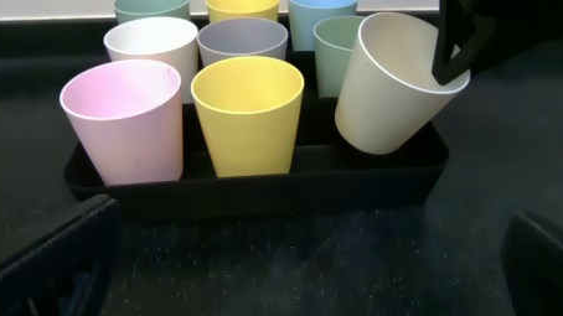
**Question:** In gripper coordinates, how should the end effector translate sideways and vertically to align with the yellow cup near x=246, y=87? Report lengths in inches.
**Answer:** left: 1.8 inches and down: 1.8 inches

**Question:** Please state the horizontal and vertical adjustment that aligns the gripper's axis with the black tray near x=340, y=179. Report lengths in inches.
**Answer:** right: 0.9 inches and down: 3.5 inches

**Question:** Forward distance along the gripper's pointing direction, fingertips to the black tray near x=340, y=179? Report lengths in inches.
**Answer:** 5.8 inches

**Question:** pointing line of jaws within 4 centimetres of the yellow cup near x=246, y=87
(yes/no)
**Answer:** no

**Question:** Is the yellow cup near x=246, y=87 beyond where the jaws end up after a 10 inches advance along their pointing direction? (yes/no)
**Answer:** no

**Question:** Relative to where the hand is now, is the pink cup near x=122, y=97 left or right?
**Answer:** left

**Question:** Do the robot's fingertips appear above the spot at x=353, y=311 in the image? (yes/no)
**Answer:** yes

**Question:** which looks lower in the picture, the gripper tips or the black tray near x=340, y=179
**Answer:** the gripper tips

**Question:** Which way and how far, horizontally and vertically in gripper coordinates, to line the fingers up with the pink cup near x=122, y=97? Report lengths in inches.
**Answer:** left: 5.3 inches and down: 2.0 inches

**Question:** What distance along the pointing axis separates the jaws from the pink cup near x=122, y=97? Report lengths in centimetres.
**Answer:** 18.3 centimetres

